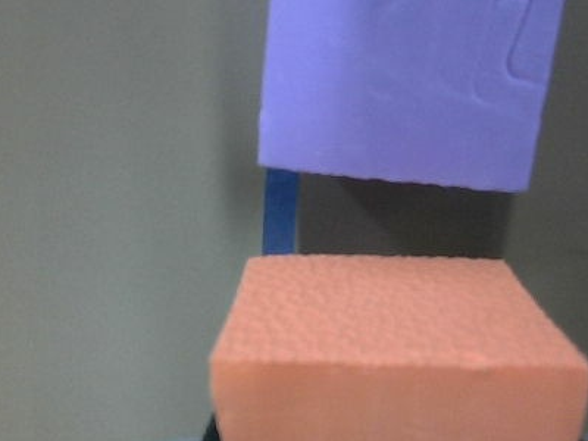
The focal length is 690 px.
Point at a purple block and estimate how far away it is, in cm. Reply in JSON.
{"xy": [413, 28], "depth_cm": 13.3}
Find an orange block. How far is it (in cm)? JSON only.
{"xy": [400, 410], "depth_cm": 10.3}
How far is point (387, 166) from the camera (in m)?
0.14
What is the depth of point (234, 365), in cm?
10.3
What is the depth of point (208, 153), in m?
0.21
